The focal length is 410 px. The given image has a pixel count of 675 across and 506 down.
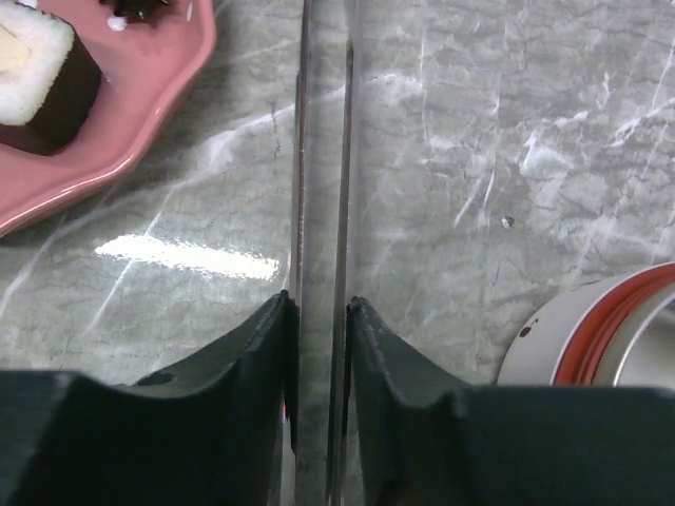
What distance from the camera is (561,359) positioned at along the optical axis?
0.121m

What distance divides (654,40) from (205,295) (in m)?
0.241

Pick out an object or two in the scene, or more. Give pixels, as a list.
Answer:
- plate [137, 116]

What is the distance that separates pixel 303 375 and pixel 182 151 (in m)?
0.098

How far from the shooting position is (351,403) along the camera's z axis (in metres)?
0.150

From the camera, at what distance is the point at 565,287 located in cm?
17.0

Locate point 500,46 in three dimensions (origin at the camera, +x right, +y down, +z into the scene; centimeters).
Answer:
(7.5, -9.6, 18.8)

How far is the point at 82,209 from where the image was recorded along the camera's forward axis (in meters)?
0.151

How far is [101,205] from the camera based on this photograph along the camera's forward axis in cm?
15.3

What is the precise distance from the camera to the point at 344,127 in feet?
0.560

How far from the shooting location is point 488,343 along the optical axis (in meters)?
0.161

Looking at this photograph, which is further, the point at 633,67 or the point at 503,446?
the point at 633,67

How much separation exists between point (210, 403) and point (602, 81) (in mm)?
221

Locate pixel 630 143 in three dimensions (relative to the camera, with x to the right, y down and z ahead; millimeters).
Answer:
(135, -51, 187)

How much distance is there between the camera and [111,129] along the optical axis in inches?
5.91

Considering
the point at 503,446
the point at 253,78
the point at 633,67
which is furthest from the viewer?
the point at 633,67

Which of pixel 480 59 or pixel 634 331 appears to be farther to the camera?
pixel 480 59

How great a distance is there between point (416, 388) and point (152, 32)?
6.45 inches
